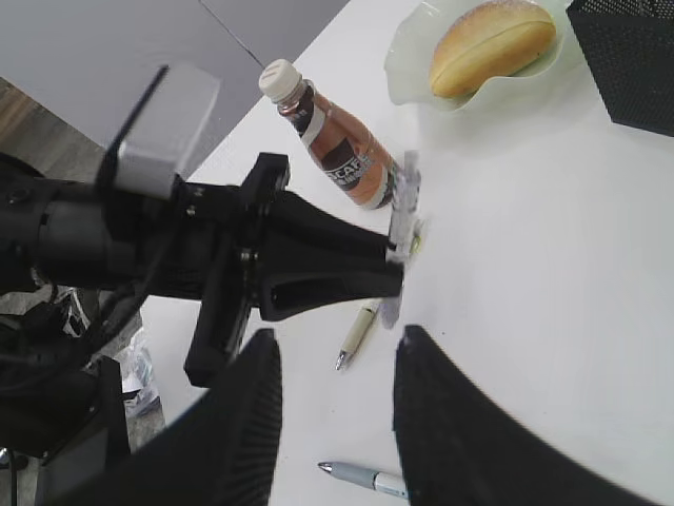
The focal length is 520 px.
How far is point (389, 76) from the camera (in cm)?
51.9
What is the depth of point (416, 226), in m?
0.46
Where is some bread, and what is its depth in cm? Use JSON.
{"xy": [493, 40], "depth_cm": 44.9}
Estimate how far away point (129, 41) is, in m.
1.13
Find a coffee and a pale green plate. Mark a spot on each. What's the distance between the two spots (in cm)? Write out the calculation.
Coffee: at (338, 143), depth: about 44.9 cm
Pale green plate: at (416, 64), depth: about 54.0 cm
Difference in the image plane: about 12.7 cm
Depth difference = 54.0 - 44.9 = 9.1 cm
Straight-line distance = sqrt(difference in the image plane^2 + depth difference^2) = sqrt(12.7^2 + 9.1^2) = 15.6 cm
